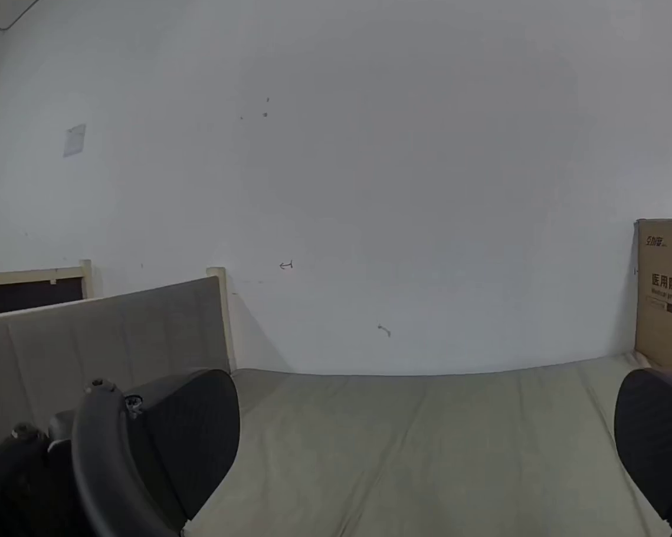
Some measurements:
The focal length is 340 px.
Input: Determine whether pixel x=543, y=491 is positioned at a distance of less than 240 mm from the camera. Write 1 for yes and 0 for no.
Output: 0
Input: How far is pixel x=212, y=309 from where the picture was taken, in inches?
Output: Its depth is about 45.7 in.
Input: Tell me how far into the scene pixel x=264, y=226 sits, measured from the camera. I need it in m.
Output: Somewhere near 1.192 m.
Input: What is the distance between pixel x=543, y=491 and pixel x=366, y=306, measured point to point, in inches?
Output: approx 30.5 in
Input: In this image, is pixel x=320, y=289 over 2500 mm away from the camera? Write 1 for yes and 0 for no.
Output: 0
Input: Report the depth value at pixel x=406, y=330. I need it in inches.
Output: Approximately 43.1 in.
